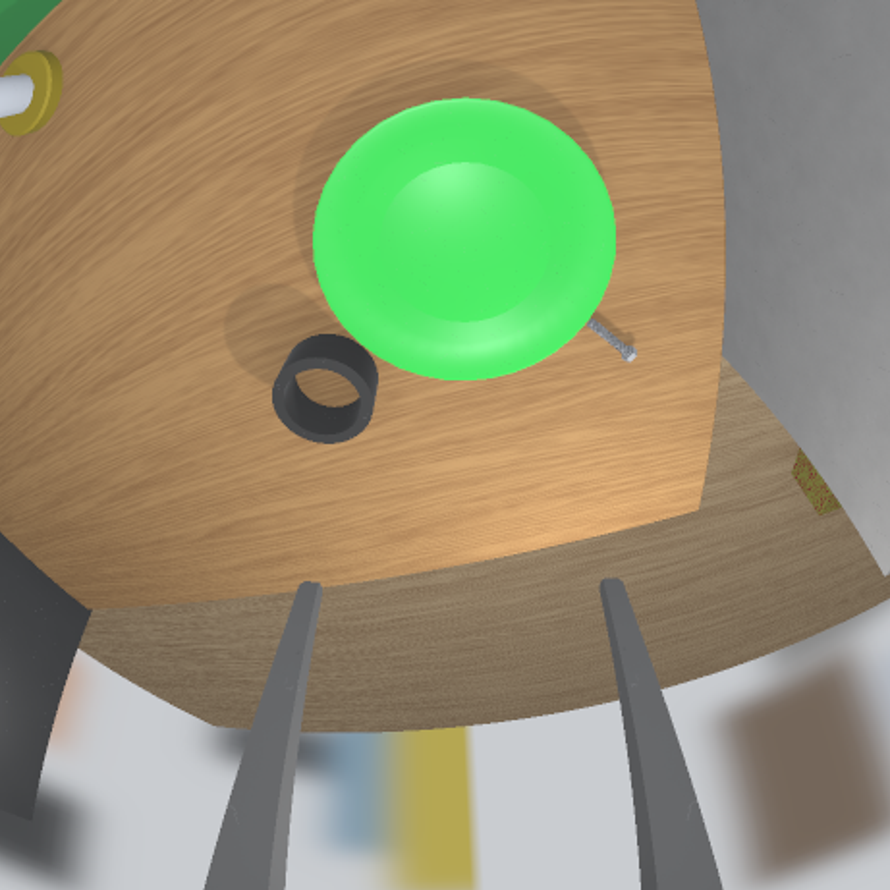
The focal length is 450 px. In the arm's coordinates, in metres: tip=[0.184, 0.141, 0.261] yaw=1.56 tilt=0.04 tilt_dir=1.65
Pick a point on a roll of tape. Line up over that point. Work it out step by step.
Roll of tape: at (315, 414)
Spot straight below the gripper: (443, 258)
Offset right in the image ~ -0.138 m
Offset up in the image ~ -0.151 m
Image right, in the arm's axes = (cos(yaw), sin(yaw)) = (cos(1.56), sin(1.56)) = (0.011, 1.000)
Image up, in the arm's axes = (-sin(yaw), cos(yaw)) = (-1.000, 0.011)
Move = offset right * image right + offset up * image up = -0.138 * (0.011, 1.000) + (-0.151) * (-1.000, 0.011) = (0.149, -0.140) m
Goal = tip + move = (0.184, 0.141) + (0.149, -0.140) = (0.333, 0.001) m
Distance to move = sqrt(0.149**2 + (-0.140)**2) = 0.204 m
Already lined up (within 0.02 m)? 0.204 >= 0.02, so no
